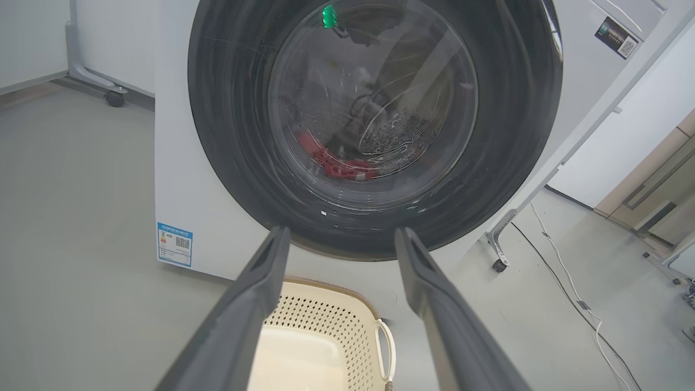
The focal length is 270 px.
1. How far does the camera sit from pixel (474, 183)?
approximately 37.8 cm
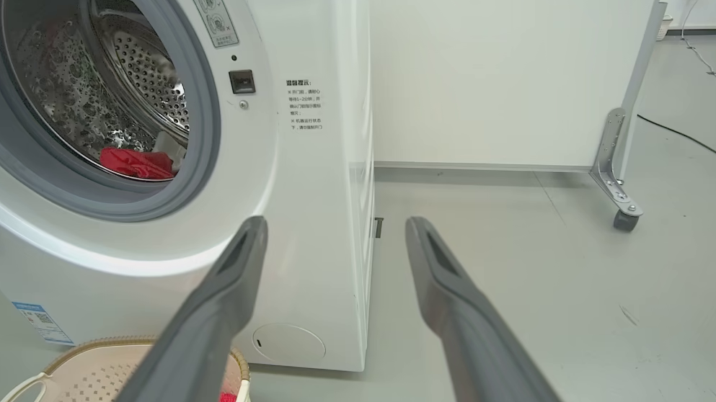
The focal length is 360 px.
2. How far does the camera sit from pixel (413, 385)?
approximately 52.6 cm
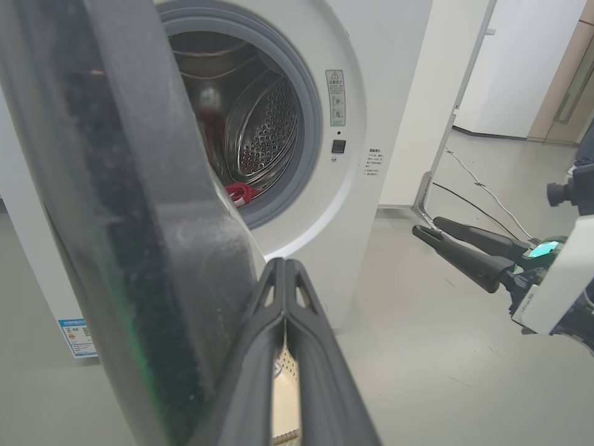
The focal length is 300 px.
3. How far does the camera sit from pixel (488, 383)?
approximately 66.1 cm
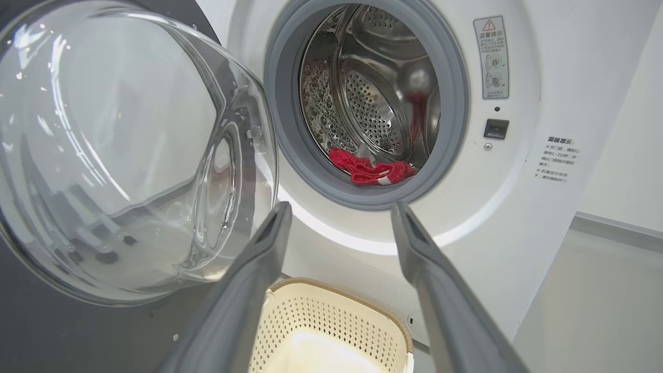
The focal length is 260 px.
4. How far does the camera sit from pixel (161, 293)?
approximately 23.1 cm
